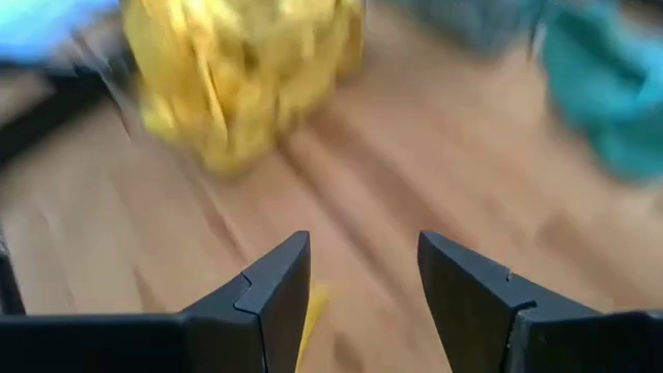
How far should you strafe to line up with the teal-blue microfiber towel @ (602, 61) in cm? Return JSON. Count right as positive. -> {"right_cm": 26.5}
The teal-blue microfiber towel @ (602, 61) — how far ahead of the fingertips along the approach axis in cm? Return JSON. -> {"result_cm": 27.6}
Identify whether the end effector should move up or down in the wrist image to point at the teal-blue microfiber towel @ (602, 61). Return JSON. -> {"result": "up"}
